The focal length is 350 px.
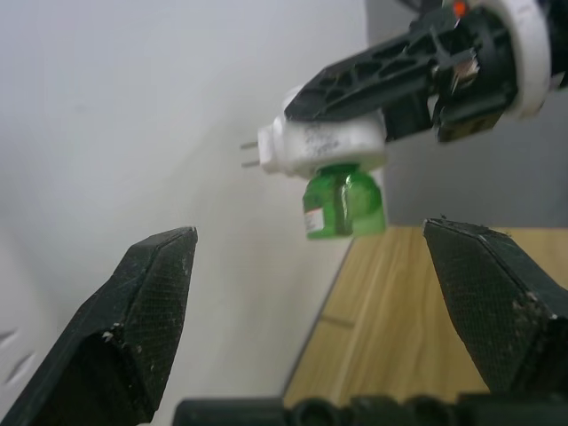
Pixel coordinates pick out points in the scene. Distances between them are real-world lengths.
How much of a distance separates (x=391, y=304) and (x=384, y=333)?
0.049 meters

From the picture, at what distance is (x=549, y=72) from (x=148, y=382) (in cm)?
17.5

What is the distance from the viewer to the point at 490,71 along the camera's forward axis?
13.9cm

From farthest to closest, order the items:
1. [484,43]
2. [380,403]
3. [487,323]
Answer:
[484,43] > [487,323] > [380,403]

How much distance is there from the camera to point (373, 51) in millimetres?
144

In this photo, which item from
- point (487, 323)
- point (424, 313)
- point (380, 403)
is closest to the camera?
point (380, 403)

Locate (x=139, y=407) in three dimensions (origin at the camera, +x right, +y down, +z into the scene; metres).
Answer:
(-0.029, 0.039, 0.068)

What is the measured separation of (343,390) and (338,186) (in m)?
0.287

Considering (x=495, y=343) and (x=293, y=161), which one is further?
(x=293, y=161)

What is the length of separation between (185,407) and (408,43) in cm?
14.6

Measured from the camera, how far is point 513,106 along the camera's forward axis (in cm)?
14.9

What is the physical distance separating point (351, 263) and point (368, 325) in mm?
129

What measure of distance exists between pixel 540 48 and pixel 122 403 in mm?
176

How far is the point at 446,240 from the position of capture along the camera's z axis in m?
0.093

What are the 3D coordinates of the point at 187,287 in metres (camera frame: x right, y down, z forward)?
(-0.026, 0.021, 0.095)

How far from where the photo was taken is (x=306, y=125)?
0.500ft

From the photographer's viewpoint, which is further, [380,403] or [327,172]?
[327,172]

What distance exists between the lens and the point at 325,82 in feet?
0.478

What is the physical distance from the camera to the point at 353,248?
1.886ft

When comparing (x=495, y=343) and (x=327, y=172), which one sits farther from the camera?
(x=327, y=172)

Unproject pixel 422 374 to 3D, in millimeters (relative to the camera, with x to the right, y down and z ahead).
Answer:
(141, 166, 355)

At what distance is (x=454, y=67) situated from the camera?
137 mm

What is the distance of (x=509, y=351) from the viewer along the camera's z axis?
6.7cm
